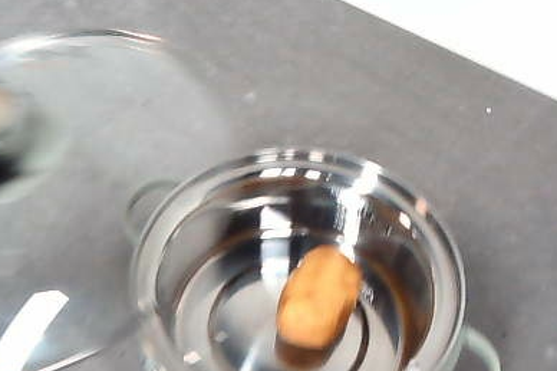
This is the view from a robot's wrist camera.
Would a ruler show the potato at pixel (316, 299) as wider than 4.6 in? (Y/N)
N
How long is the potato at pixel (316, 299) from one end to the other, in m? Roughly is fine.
0.08 m
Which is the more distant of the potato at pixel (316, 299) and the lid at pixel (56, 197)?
The lid
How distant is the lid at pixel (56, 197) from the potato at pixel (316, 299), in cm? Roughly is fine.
33 cm
